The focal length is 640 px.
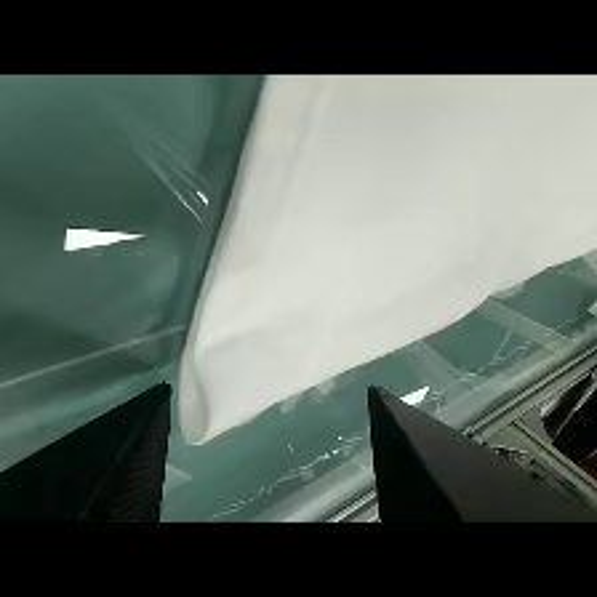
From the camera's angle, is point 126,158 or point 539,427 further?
point 539,427

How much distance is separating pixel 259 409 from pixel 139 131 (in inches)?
4.95

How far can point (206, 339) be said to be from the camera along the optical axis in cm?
17.9

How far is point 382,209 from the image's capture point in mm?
201

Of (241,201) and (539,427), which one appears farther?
(539,427)

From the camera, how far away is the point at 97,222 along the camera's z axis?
0.429 ft

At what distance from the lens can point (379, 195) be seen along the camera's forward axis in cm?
19.5

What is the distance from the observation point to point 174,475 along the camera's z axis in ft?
0.714

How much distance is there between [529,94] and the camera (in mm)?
218

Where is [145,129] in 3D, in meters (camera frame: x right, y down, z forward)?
(-0.026, -0.035, 0.125)

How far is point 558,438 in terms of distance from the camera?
26.30 inches

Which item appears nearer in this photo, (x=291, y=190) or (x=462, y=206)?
(x=291, y=190)

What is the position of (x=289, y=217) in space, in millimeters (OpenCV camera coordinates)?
(3, -25, 172)

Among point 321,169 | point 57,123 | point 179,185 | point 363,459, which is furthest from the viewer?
point 363,459

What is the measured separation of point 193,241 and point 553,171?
7.32 inches

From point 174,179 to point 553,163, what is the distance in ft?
0.624

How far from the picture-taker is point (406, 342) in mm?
278

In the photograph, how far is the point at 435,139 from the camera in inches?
7.73

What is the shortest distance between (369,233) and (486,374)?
227 millimetres

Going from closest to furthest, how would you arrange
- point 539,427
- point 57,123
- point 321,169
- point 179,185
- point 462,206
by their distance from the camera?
point 57,123 < point 179,185 < point 321,169 < point 462,206 < point 539,427

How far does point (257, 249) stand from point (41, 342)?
6.0 centimetres

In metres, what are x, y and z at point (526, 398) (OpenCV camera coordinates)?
(0.194, 0.070, 0.500)

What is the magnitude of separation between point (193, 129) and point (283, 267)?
6.1 centimetres
